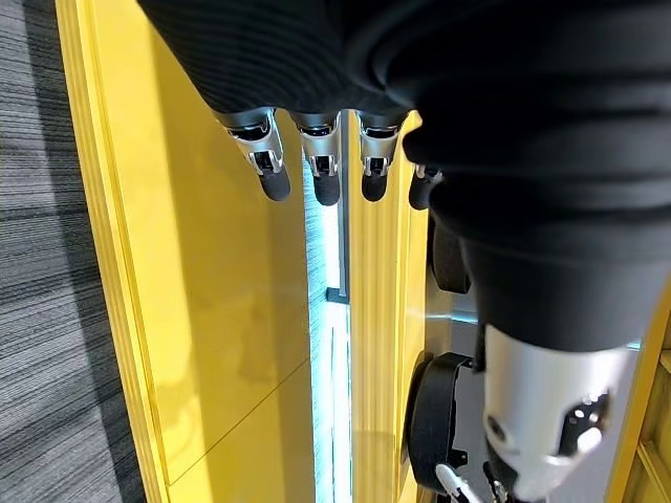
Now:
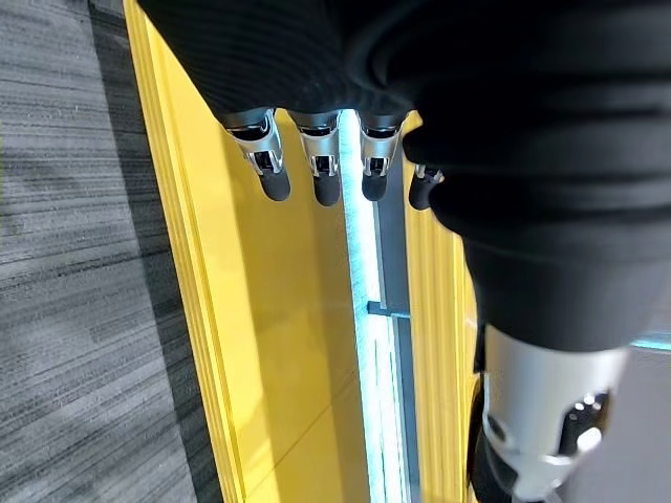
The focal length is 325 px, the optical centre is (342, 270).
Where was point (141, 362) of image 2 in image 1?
[53, 334]
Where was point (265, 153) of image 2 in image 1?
on the gripper
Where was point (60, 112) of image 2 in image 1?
out of view
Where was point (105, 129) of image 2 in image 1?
[21, 62]
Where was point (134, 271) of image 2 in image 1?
[48, 230]
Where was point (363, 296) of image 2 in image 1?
[322, 282]
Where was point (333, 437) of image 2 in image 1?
[277, 424]
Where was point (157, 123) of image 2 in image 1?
[75, 50]
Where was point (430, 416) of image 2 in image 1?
[366, 397]
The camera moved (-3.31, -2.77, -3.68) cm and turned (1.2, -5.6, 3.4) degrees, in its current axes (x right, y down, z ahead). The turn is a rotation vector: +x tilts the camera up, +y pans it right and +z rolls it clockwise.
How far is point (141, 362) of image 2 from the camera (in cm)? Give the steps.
Same point in image 1: (53, 334)
Lens distortion: small
With the camera's turn undone = (53, 334) rotated by (-1.2, 5.6, -3.4) degrees = (108, 351)
Disparity in x = 108 - 141 = -33 px
Pixels from centre = 108 - 342 = -234 px
Depth = (focal length * move right - pixels from centre * move ahead) / disparity = (325 * (-3.31) - (-234) * (-3.68)) / (-33) = (-1075.75 - 861.12) / (-33) = -1936.87 / (-33) = 58.7 cm
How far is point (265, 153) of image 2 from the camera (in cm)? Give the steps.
Same point in image 1: it moves with the camera, so can't triangulate
Depth by eye ≈ 14.2 cm
